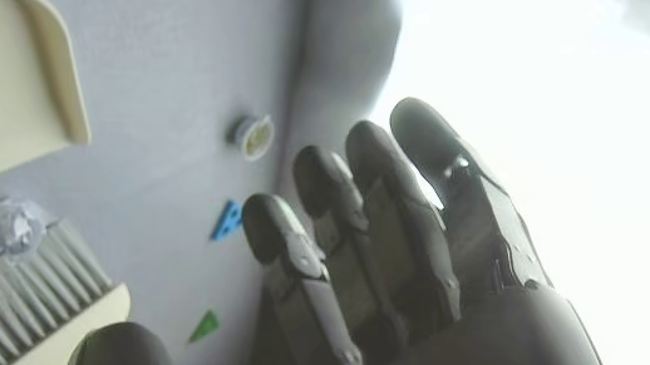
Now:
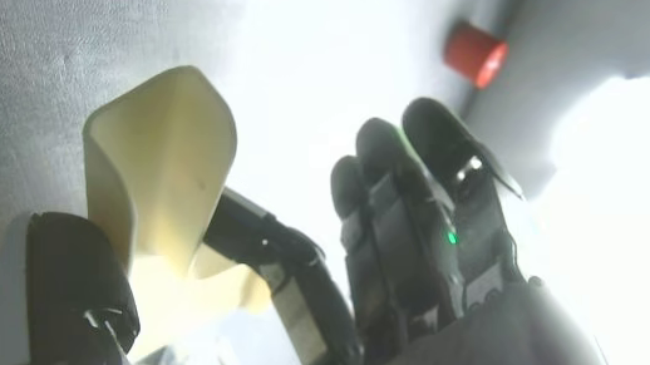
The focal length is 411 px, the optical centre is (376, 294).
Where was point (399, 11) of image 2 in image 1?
out of view
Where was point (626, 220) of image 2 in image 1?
[470, 69]
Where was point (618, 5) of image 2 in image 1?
out of view
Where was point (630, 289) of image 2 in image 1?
[487, 143]
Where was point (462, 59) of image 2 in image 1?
out of view
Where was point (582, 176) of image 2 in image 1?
[424, 29]
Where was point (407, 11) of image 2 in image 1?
out of view
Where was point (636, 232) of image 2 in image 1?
[480, 80]
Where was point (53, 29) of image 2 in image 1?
out of view
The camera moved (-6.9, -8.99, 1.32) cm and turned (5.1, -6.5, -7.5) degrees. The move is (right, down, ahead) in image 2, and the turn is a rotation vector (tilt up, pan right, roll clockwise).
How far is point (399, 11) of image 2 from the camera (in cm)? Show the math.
Match in image 1: out of view, so can't triangulate
Depth ≈ 23.1 cm
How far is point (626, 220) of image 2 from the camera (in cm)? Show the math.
Match in image 1: (470, 69)
Lens distortion: small
With the camera's turn undone = (470, 69) rotated by (-5.1, 6.5, 7.5) degrees = (542, 124)
Disparity in y = 124 − 220 = -96 px
Pixels from centre = 124 − 294 = -170 px
Depth = (focal length × move down − pixels from centre × move ahead) ÷ disparity = (411 × (-8.99) − (-170) × 1.32) ÷ (-96) = (-3694.89 − (-224.4)) ÷ (-96) = -3470.49 ÷ (-96) = 36.2 cm
